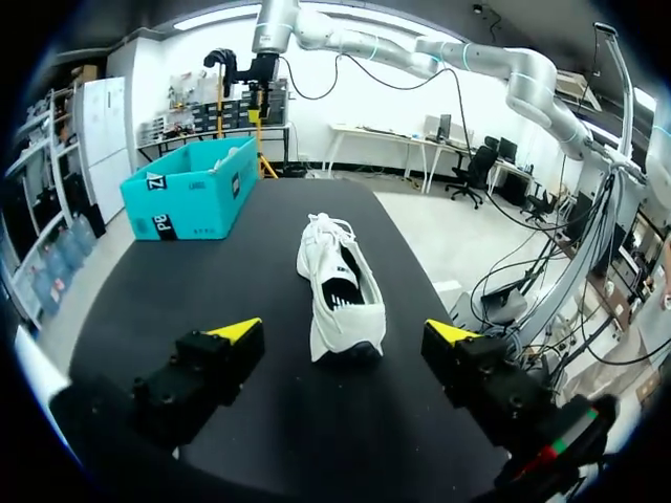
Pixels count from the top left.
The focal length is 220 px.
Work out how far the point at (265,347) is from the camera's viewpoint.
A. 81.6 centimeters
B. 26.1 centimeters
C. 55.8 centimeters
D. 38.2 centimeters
B

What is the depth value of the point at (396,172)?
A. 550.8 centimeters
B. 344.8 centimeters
B

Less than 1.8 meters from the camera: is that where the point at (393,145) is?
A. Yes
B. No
B

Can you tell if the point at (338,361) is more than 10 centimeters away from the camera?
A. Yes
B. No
A

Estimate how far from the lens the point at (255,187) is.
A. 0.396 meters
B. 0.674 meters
B

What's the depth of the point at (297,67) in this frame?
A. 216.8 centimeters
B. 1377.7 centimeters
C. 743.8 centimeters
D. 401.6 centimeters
A

